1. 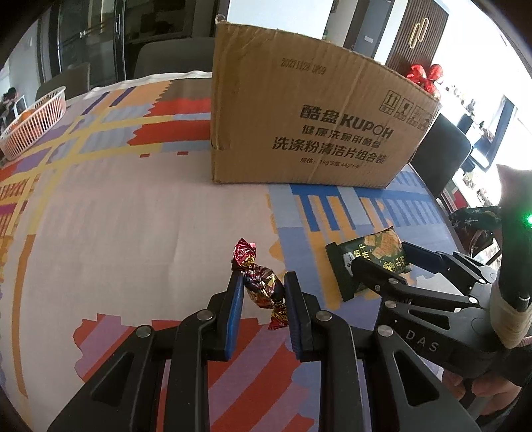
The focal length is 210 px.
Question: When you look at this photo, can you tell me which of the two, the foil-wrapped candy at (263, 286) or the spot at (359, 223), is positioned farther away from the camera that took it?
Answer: The spot at (359, 223).

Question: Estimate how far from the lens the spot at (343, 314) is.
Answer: 14.5cm.

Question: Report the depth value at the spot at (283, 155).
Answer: 17.6cm.

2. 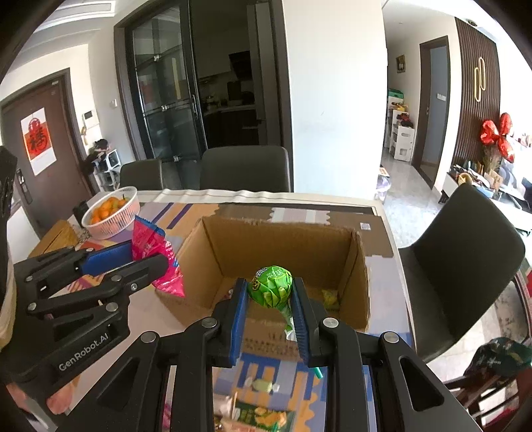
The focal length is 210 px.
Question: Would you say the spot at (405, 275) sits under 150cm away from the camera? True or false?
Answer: True.

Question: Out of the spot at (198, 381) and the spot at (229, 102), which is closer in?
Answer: The spot at (198, 381).

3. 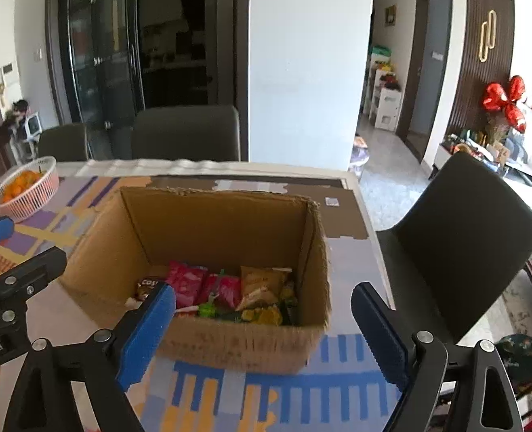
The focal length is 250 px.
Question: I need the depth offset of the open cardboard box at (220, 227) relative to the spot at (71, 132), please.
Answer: -37.8cm.

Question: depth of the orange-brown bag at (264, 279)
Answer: 29.3cm.

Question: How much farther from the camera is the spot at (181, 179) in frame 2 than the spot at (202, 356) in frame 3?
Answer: 164.1cm.

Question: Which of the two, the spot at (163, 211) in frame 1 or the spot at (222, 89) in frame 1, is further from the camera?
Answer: The spot at (163, 211) in frame 1.

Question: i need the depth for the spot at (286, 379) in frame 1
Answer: 11.2cm.

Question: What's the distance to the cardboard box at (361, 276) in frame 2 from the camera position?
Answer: 21.2cm.

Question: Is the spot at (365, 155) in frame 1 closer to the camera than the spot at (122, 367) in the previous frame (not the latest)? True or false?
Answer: False.

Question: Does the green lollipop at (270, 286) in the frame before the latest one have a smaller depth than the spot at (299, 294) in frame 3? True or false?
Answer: True.

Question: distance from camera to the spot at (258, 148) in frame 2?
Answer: 72.3cm.

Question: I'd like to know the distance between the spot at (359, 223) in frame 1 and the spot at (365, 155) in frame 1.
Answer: 7.4cm.

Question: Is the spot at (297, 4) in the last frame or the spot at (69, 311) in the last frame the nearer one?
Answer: The spot at (69, 311) in the last frame.

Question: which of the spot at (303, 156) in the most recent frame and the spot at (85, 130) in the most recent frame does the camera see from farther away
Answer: The spot at (303, 156) in the most recent frame.

